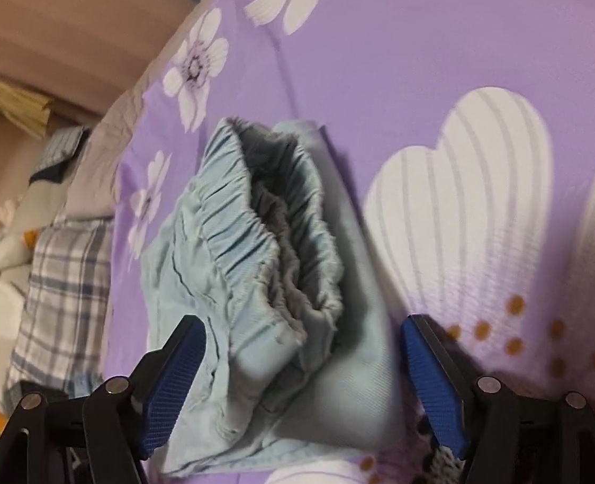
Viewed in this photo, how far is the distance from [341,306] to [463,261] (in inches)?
1.72

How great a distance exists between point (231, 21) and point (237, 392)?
0.484 meters

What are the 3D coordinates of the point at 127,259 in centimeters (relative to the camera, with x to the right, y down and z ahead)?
(-37.8, 4.0, 65.8)

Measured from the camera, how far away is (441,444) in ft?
0.220

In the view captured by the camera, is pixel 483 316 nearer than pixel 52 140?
Yes

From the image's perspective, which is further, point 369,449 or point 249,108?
point 249,108

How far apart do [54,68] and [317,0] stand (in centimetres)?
153.5

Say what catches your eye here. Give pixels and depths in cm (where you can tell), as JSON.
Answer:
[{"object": "plaid pillow", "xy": [57, 295], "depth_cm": 74.3}, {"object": "bedspread", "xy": [492, 30], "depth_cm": 10.5}, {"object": "pants", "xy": [264, 274]}]

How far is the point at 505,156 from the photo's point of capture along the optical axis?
92 mm

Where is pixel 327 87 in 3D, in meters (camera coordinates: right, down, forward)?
(0.020, -0.105, 0.204)

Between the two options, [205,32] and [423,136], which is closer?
[423,136]

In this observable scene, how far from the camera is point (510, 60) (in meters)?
0.095

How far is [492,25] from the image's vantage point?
104 mm

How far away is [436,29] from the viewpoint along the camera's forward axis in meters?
0.134

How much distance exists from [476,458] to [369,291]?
73 millimetres

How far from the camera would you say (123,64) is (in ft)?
3.815

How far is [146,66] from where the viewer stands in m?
1.194

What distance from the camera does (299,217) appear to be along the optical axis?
0.135 meters
